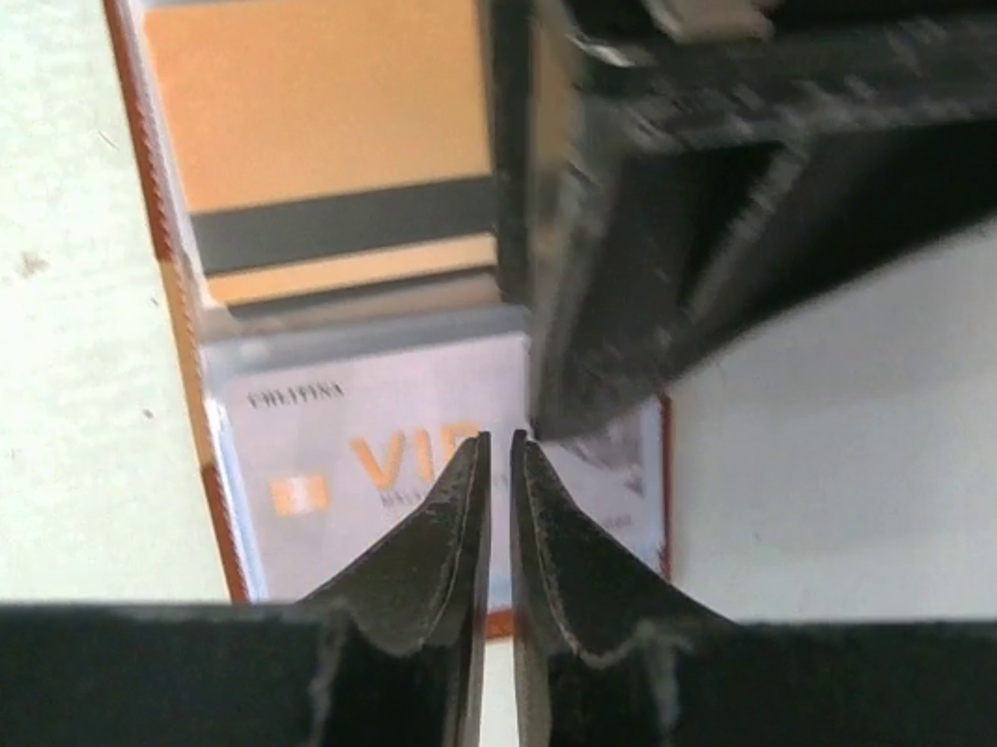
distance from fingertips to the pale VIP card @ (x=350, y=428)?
3.4 cm.
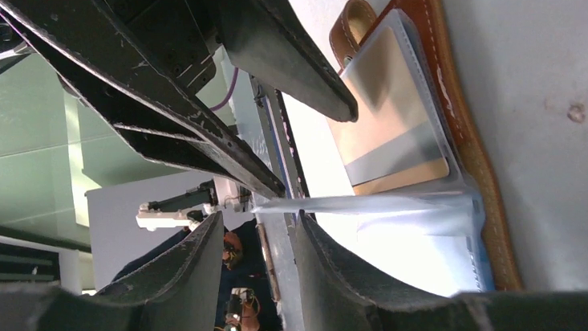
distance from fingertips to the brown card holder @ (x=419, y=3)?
9.8 cm.
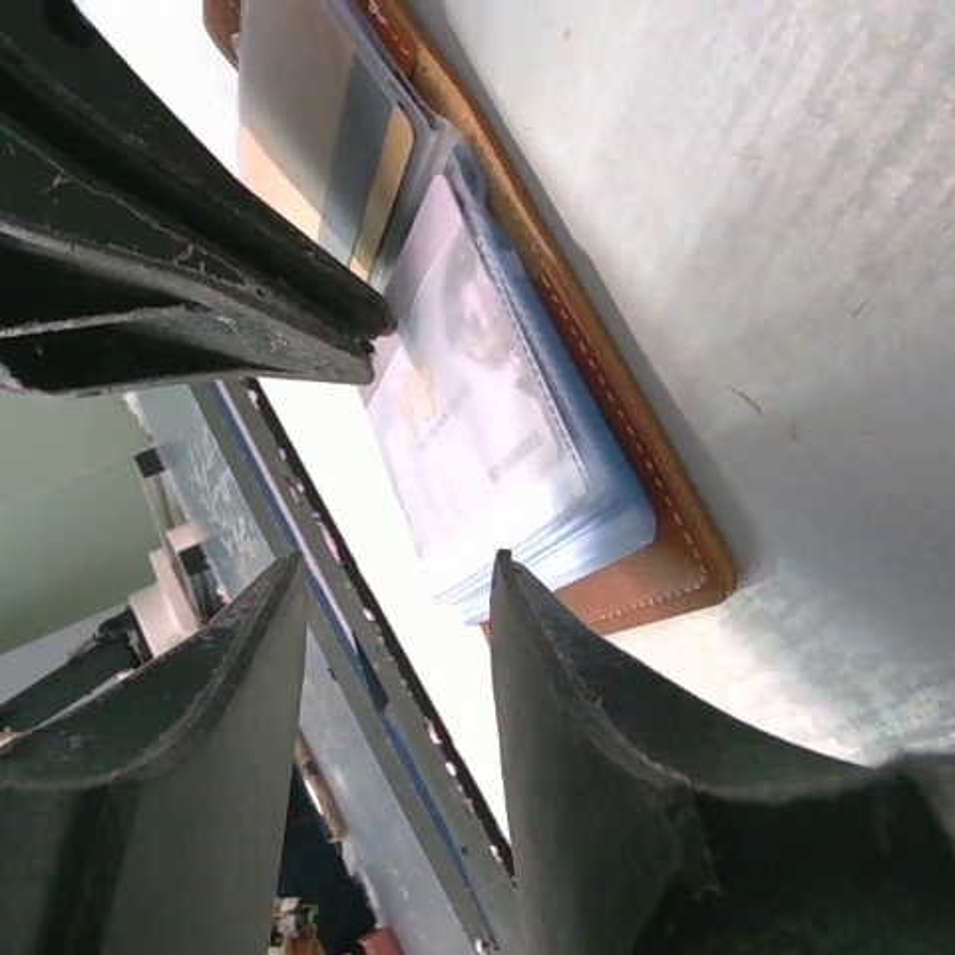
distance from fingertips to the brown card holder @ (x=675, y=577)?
4.6 cm.
